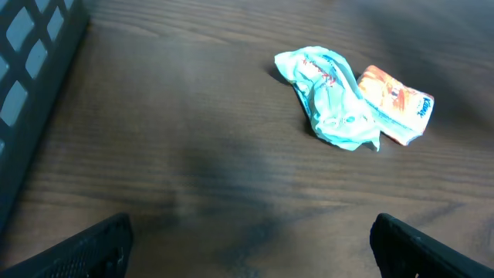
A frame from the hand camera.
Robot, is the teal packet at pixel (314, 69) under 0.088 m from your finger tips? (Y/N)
N
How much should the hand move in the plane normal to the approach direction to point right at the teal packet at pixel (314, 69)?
0.060 m to the right, 0.030 m up
